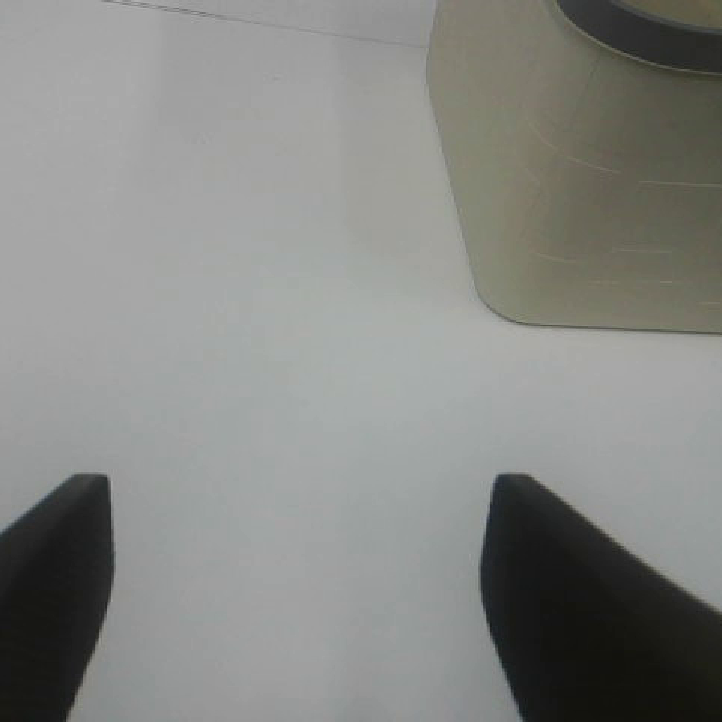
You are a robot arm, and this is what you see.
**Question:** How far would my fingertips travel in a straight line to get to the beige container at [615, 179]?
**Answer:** The gap from the gripper tips to the beige container is around 33.8cm.

